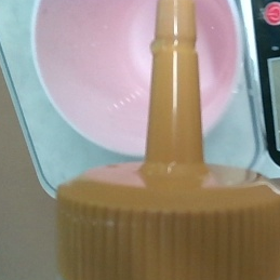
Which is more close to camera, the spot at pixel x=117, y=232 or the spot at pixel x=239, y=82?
spot at pixel x=117, y=232
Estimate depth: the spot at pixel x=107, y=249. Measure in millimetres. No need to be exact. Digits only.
88
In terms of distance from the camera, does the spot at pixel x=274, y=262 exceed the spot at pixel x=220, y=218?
yes
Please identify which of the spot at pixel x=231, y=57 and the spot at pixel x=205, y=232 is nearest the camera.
spot at pixel x=205, y=232
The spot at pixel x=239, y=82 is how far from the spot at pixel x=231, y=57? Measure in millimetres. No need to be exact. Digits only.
16
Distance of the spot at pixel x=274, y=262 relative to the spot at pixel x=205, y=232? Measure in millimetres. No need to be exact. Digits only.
223
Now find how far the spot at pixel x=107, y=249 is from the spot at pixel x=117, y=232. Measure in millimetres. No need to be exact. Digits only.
4
